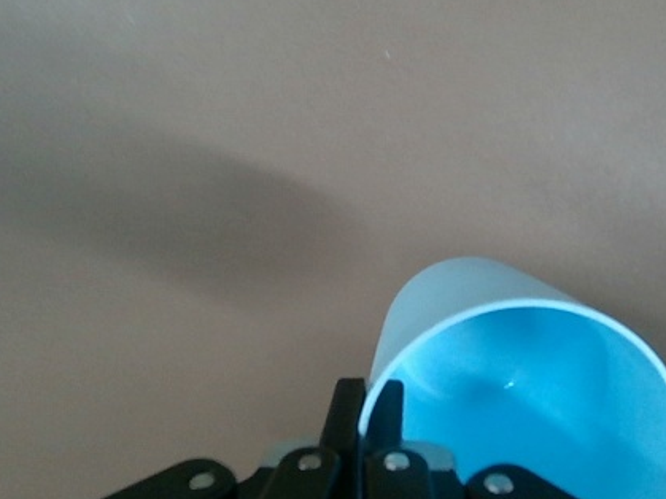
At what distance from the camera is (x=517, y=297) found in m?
0.131

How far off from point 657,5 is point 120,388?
0.393 m

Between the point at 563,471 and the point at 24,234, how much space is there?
1.062 ft

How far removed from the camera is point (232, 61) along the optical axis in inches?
13.75

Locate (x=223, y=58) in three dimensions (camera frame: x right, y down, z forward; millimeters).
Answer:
(-61, -108, 349)

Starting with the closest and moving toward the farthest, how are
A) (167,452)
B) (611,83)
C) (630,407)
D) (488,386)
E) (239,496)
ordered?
(239,496), (630,407), (488,386), (611,83), (167,452)

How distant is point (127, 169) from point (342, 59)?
13.8 cm

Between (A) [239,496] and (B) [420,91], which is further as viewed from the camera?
(B) [420,91]

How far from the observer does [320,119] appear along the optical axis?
35.4 centimetres

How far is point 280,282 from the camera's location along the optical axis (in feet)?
1.234

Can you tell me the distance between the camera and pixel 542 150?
351 mm

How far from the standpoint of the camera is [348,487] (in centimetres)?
13.3

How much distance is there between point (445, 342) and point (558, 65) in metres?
0.203

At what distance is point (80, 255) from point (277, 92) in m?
0.149

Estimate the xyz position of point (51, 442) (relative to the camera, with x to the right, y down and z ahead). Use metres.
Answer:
(-0.169, 0.116, 0.404)

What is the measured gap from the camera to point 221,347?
0.386 m

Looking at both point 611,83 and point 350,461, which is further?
point 611,83

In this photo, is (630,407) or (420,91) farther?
(420,91)

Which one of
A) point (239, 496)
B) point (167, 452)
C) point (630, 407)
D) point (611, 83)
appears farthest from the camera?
point (167, 452)

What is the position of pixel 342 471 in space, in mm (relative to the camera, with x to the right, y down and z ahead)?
(2, 43, 124)

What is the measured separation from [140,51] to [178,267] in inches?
4.92

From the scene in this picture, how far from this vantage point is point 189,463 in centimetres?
12.1

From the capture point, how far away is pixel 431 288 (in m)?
0.181
